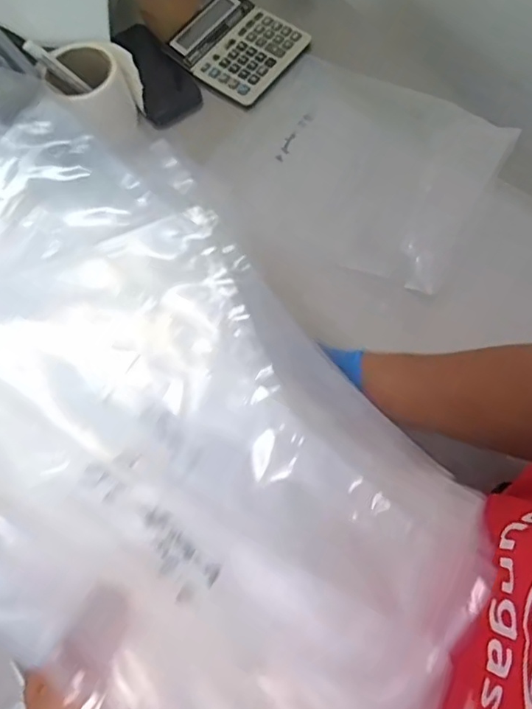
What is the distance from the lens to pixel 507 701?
10.80 inches

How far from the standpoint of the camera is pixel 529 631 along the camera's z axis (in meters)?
0.274

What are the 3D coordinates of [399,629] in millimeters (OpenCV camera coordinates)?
(63, 124, 276)

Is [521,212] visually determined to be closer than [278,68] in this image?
Yes

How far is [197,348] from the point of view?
0.287 m

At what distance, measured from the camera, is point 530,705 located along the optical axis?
0.842 ft

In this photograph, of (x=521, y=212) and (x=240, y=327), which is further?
(x=521, y=212)

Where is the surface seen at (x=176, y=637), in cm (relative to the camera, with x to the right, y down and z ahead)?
(-4.0, 12.8, 28.8)

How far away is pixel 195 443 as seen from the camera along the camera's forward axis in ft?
0.931

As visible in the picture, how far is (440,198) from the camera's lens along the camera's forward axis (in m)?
0.642

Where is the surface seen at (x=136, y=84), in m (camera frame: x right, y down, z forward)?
(-0.167, -0.352, 0.722)

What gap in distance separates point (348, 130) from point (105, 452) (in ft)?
1.853

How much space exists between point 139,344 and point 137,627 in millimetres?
130

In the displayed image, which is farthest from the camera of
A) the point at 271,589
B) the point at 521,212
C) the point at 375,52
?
the point at 375,52

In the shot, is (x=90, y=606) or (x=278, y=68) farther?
(x=278, y=68)

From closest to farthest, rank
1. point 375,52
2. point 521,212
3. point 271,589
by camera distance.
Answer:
point 271,589 → point 521,212 → point 375,52

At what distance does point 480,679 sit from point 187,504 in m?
0.171

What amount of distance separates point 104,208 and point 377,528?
8.13 inches

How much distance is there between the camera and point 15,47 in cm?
66.2

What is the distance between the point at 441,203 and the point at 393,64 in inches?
9.27

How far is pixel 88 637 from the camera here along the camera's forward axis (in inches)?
11.33

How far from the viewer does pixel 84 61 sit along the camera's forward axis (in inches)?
27.45

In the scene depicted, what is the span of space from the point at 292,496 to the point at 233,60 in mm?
676
